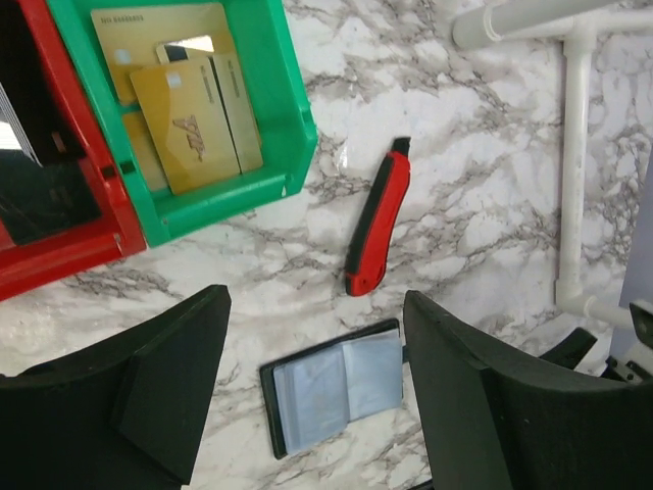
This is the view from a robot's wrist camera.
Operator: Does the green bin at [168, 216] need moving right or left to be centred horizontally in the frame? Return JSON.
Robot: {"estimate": "right"}
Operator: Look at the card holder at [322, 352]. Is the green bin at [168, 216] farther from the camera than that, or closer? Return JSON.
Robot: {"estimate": "closer"}
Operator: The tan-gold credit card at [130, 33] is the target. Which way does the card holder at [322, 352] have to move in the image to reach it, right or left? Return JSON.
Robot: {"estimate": "left"}
